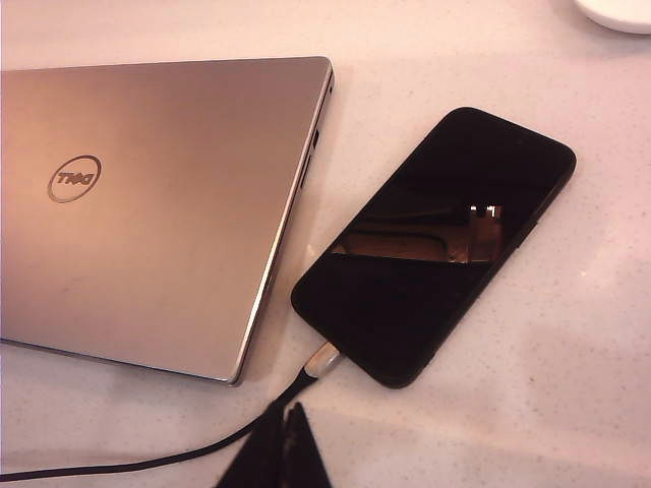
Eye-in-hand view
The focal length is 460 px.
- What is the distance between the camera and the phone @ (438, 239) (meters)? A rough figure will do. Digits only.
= 0.25
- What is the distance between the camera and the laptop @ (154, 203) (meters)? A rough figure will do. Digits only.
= 0.29
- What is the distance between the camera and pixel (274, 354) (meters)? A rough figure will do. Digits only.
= 0.24
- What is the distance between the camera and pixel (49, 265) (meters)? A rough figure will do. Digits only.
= 0.29
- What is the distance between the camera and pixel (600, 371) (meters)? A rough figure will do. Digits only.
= 0.21
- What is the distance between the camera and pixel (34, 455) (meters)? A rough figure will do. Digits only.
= 0.25
